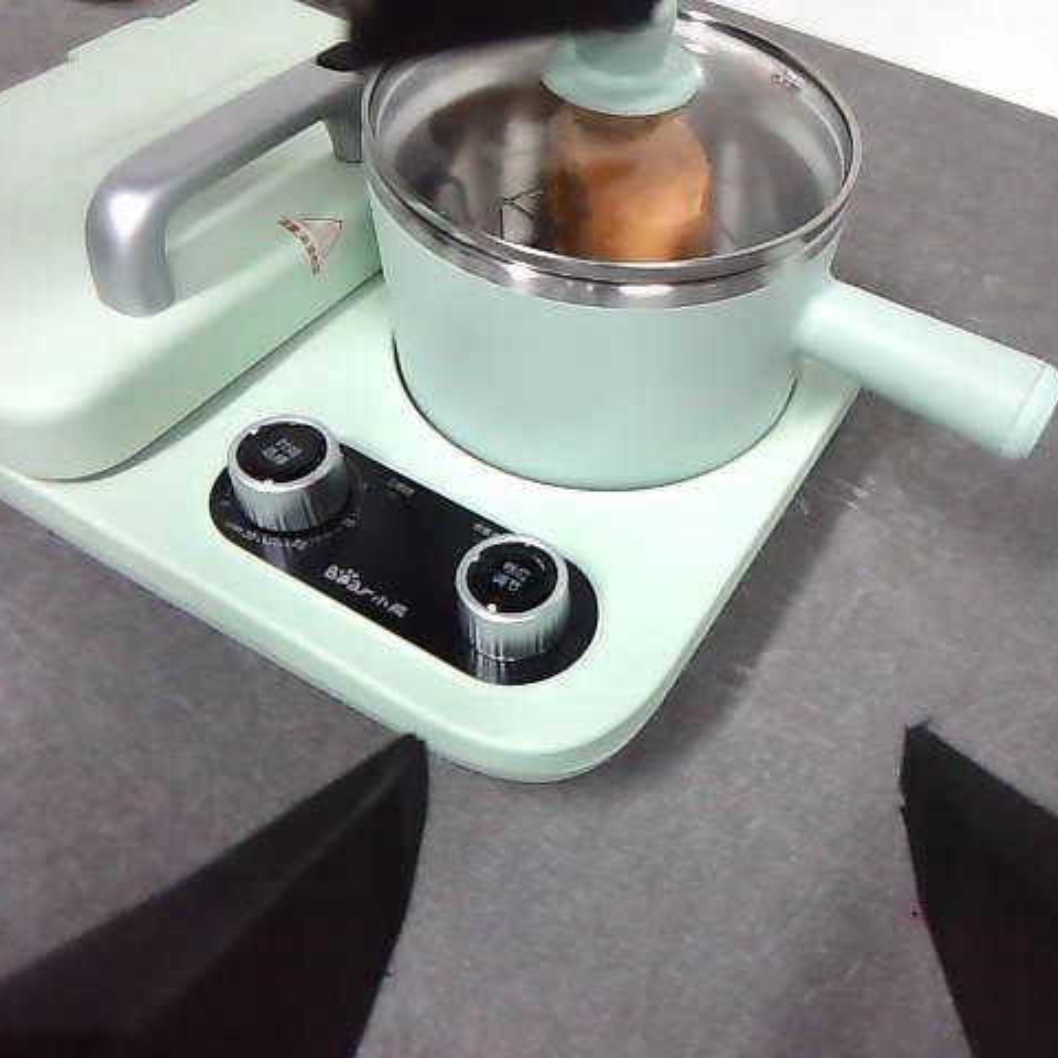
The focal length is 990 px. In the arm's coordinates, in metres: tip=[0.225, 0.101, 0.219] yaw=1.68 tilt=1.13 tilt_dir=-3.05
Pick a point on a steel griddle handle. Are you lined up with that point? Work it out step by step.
Steel griddle handle: pixel (139, 197)
Going straight down, the gripper lands: below the image
Offset right in the image ≈ -0.160 m
Offset up in the image ≈ 0.219 m
Image right, in the arm's axes = (cos(yaw), sin(yaw)) = (cos(1.68), sin(1.68)) = (-0.109, 0.994)
Image up, in the arm's axes = (-sin(yaw), cos(yaw)) = (-0.994, -0.109)
Move = offset right × image right + offset up × image up = -0.160 × (-0.109, 0.994) + 0.219 × (-0.994, -0.109) = (-0.200, -0.183) m
Goal = tip + move = (0.225, 0.101) + (-0.200, -0.183) = (0.025, -0.082) m
Distance to move = √((-0.200)² + (-0.183)²) = 0.271 m
Lined up (within 0.02 m)? 0.271 ≥ 0.02, so no
